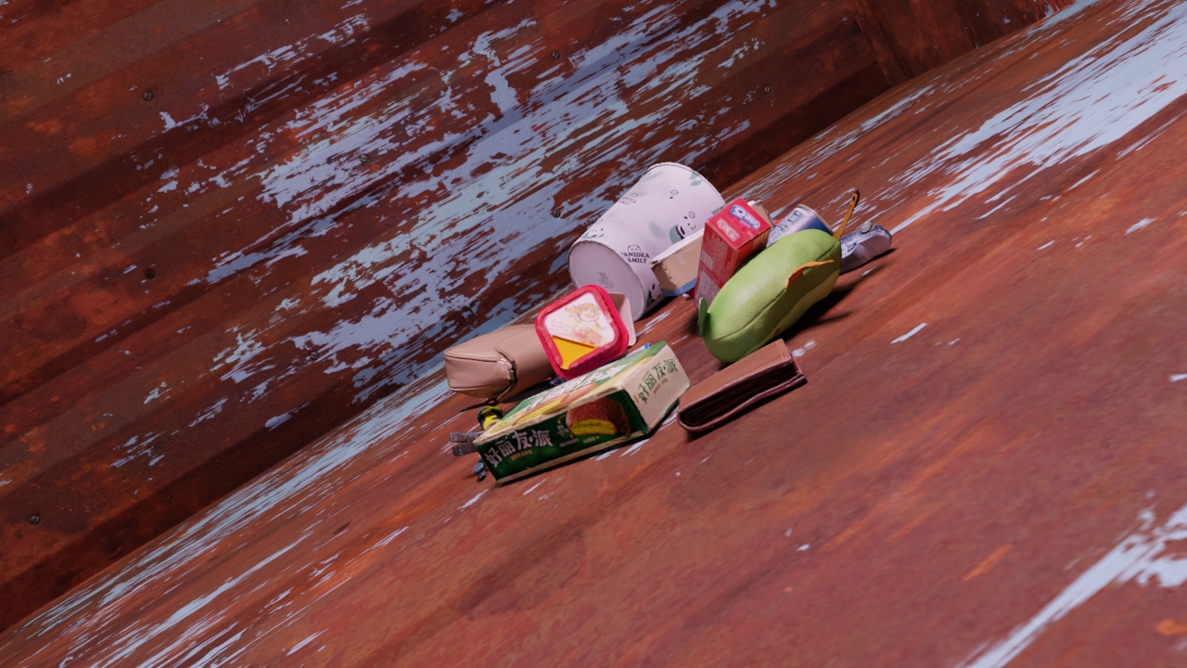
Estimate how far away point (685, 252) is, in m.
1.136
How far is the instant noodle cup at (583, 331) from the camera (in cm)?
122.5
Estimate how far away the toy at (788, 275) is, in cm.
95.2
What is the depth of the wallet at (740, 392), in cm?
80.6
